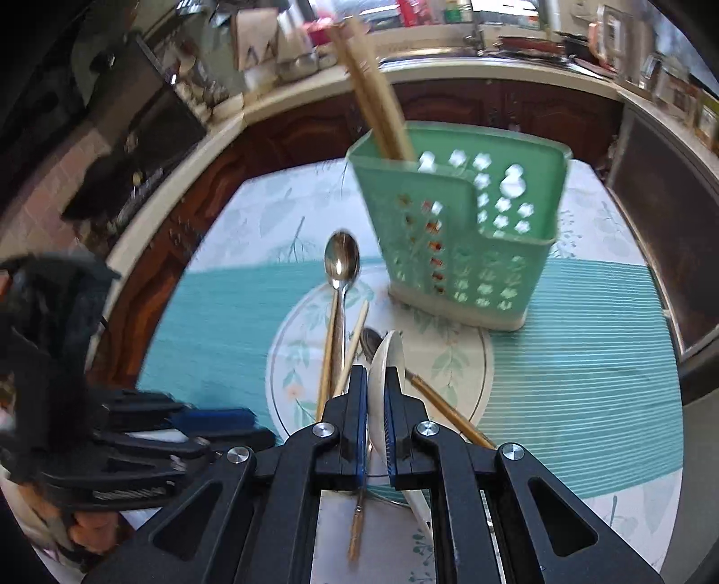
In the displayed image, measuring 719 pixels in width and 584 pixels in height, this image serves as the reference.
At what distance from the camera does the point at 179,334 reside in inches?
13.18

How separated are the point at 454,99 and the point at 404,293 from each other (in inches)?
25.08

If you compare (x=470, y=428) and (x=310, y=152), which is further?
(x=310, y=152)

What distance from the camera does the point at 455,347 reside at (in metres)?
0.237

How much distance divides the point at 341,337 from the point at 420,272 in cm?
9.9

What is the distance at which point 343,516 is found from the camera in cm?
18.3

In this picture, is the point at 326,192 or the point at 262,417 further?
the point at 326,192

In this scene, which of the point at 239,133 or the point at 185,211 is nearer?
the point at 185,211

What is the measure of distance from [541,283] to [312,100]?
73.8 cm

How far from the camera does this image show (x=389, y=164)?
0.509ft

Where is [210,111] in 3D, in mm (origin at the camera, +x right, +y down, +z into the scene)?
(-587, -737, 708)

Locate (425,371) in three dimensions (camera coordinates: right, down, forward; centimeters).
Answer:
(5.0, 5.3, 23.4)

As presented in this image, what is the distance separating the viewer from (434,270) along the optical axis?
0.214m

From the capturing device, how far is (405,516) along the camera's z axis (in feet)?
0.571

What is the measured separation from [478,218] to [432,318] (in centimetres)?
12.2

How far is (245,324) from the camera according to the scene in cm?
31.2

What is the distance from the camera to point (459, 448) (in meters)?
0.069
